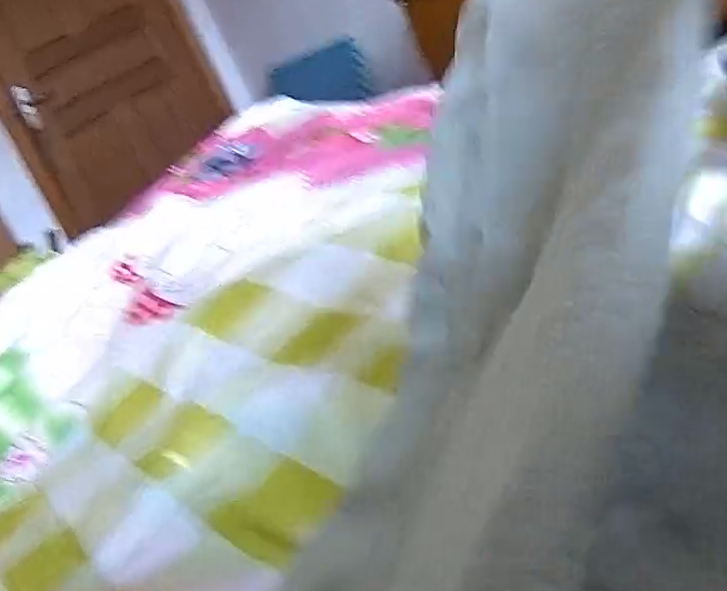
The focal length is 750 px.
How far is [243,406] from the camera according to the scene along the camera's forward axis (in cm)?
42.8

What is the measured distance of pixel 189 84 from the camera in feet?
9.79

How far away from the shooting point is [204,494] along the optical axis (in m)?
0.37

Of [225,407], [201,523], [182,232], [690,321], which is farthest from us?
[182,232]

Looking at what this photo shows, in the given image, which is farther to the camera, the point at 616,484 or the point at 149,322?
the point at 149,322

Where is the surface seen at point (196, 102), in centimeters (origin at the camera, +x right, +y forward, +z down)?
(-70.2, 301.5, -82.6)

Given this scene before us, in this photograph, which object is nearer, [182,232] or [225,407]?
[225,407]

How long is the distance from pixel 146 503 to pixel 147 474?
2.9 centimetres

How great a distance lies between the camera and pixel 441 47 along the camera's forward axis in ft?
5.37

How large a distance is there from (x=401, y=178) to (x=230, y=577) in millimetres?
482

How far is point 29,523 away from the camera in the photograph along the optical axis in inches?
17.23

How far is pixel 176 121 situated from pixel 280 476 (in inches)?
111.60

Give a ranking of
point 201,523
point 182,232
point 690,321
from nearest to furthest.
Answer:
point 690,321
point 201,523
point 182,232

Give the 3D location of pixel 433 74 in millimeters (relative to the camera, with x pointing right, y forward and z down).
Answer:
(155, 1702, -526)

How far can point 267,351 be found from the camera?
0.49 m

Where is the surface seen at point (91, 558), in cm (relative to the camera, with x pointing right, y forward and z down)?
(-14.8, 36.0, 13.3)

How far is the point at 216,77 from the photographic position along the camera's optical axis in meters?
3.06

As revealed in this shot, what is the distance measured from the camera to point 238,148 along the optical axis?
1.30 m

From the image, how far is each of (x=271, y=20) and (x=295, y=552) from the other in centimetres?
273.0

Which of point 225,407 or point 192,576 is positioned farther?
point 225,407

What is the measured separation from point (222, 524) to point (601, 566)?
18.9 centimetres

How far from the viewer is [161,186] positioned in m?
1.28

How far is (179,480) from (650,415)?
0.821 ft
